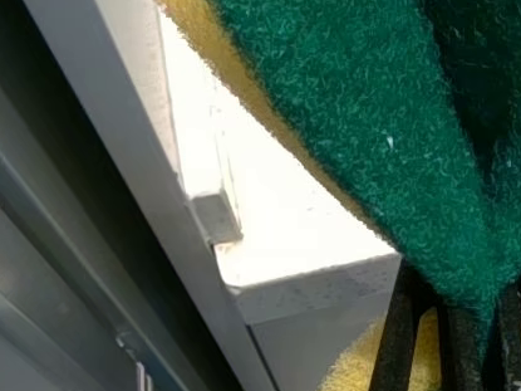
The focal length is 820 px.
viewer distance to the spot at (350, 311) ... 0.417 m
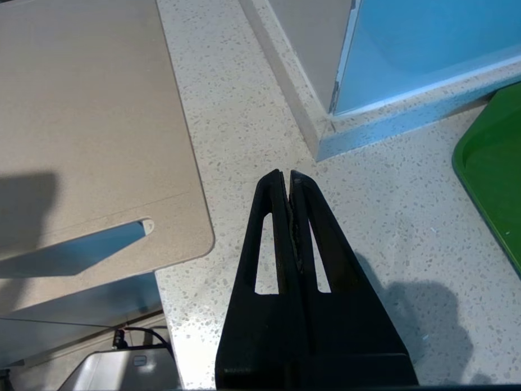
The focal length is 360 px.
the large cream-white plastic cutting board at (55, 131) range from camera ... 0.367 m
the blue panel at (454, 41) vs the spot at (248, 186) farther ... the spot at (248, 186)
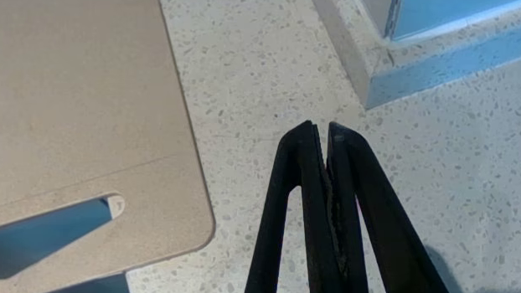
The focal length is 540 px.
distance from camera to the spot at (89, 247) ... 0.312 m
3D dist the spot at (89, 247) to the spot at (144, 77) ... 0.118 m
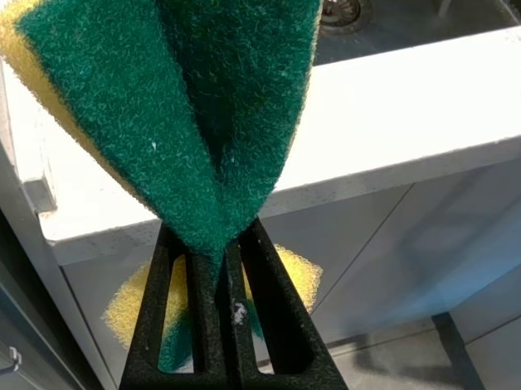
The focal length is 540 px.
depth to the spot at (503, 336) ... 1.034 m
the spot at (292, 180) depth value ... 0.390 m
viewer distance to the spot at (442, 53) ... 0.468 m
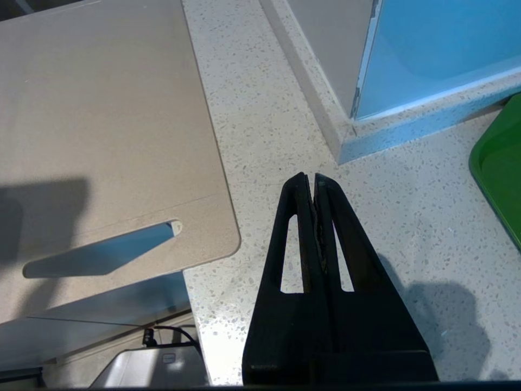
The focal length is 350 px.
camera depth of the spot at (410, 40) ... 0.232 m
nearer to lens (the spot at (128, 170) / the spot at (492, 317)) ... the spot at (492, 317)
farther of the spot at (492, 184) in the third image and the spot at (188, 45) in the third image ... the spot at (188, 45) in the third image
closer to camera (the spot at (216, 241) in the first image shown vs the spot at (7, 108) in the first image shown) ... the spot at (7, 108) in the first image shown
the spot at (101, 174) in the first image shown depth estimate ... 0.342 m
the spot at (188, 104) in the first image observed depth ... 0.360 m
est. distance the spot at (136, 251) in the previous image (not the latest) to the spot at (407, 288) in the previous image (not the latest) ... 0.565 m
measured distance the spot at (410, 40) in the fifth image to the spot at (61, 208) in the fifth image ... 0.339 m
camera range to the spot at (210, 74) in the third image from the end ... 0.362 m
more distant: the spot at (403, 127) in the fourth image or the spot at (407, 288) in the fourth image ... the spot at (407, 288) in the fourth image
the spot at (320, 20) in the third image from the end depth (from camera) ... 0.369 m
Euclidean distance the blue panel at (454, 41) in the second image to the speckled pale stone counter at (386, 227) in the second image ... 0.150 m
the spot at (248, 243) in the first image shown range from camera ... 0.376 m
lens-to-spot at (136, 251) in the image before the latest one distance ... 0.402 m
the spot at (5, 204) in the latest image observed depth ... 0.356 m
